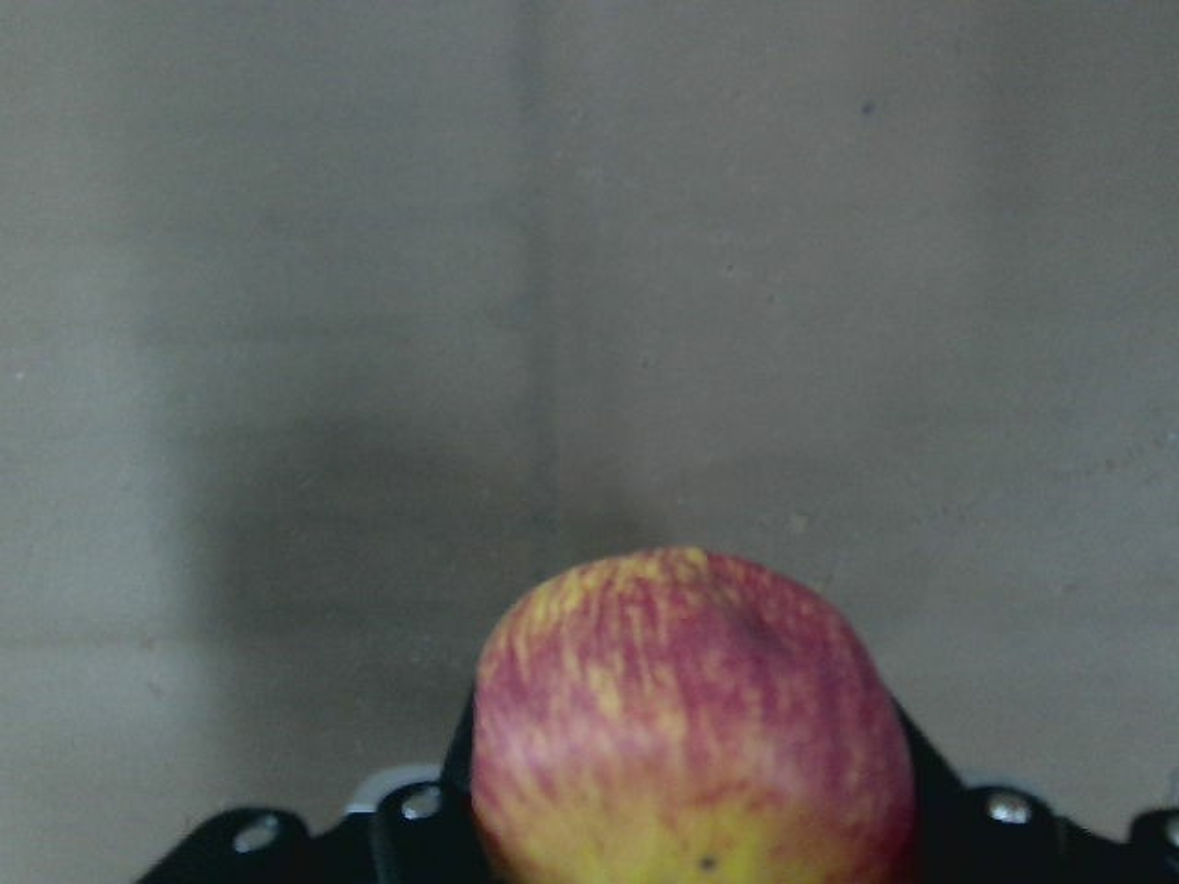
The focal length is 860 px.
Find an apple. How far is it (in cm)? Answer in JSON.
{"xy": [686, 719], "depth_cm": 10.7}
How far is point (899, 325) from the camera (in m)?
0.17
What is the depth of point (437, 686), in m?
0.18
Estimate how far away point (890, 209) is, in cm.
16.1
